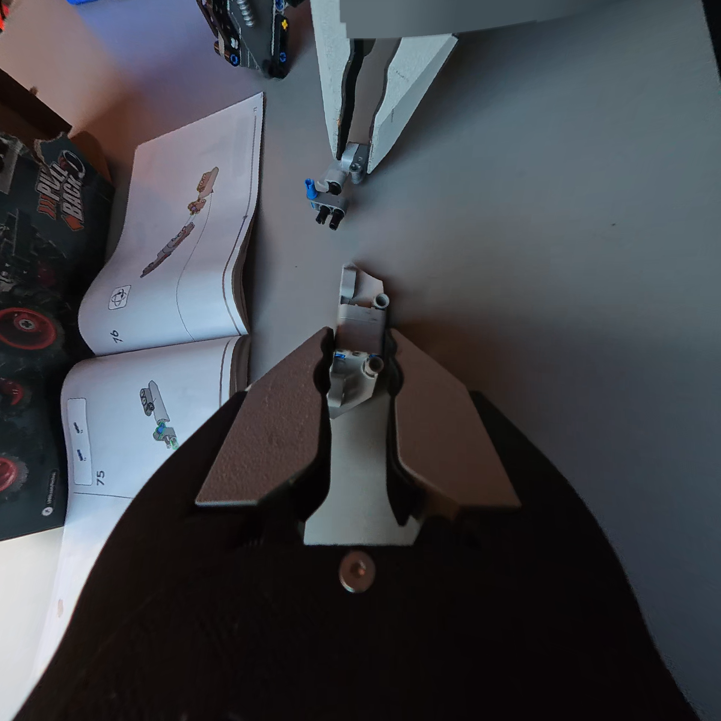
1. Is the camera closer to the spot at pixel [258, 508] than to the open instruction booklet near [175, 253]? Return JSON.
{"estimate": true}
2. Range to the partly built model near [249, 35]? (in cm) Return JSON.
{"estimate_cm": 20.3}
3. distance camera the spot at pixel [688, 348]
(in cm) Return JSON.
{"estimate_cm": 11.6}
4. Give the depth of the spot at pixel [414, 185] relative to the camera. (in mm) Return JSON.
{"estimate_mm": 171}
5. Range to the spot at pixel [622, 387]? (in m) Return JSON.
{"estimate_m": 0.120}
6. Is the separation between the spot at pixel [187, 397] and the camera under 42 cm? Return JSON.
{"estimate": true}
